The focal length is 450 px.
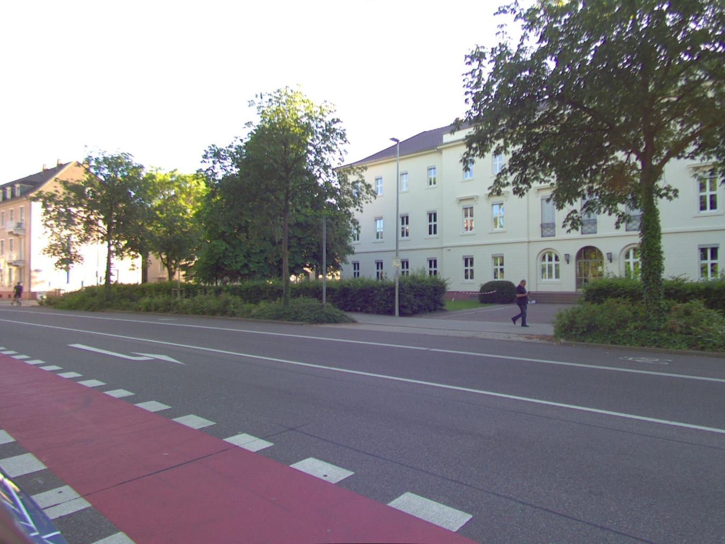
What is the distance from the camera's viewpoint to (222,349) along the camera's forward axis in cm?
1042

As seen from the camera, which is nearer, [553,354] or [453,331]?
[553,354]

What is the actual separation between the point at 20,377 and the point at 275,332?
27.3 ft

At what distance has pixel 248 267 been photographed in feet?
107

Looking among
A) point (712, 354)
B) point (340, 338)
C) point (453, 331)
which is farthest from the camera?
point (453, 331)

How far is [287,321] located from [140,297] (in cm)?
1772

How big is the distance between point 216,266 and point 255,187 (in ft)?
46.2

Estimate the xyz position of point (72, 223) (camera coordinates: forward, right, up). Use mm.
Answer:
(28636, -18058, 2964)

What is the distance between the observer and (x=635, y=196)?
43.6 ft

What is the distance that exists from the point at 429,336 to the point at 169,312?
58.2 feet

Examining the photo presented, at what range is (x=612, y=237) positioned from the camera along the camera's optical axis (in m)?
29.8

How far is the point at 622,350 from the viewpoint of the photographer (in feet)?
33.7

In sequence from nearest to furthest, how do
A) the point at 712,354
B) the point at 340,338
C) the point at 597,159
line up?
the point at 712,354 < the point at 597,159 < the point at 340,338

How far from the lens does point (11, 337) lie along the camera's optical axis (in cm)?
1345

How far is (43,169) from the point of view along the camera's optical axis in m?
62.7

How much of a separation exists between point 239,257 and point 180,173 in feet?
61.4

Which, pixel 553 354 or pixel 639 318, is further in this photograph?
pixel 639 318

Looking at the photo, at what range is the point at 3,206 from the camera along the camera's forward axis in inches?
2163

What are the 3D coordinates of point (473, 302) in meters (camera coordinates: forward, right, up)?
(33.80, 8.38, -2.20)

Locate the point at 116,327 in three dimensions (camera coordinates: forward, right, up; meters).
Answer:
(16.80, -9.01, -1.98)

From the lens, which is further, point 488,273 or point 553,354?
point 488,273

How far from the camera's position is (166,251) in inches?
985

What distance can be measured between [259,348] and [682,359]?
9.05m
